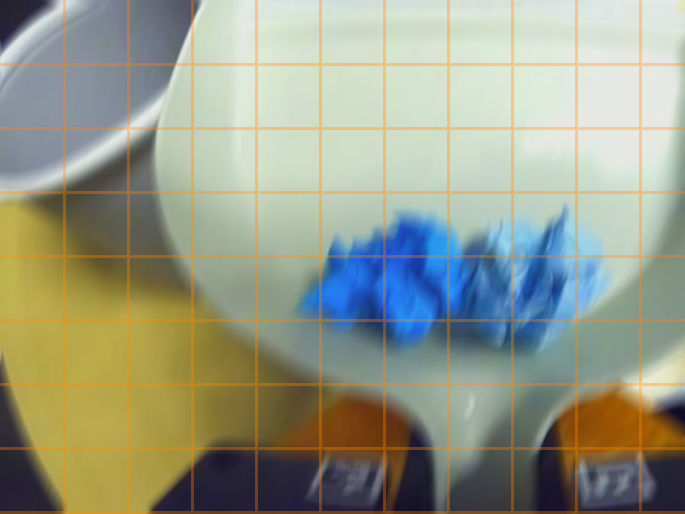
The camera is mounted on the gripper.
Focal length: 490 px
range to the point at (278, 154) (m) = 0.16
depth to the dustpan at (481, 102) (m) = 0.14
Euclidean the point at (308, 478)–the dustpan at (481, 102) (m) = 0.13
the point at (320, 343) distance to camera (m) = 0.13
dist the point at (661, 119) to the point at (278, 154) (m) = 0.13
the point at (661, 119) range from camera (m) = 0.13
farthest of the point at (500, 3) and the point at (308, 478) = point at (500, 3)
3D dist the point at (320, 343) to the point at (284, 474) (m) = 0.05
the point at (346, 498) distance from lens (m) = 0.08
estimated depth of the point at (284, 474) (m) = 0.08
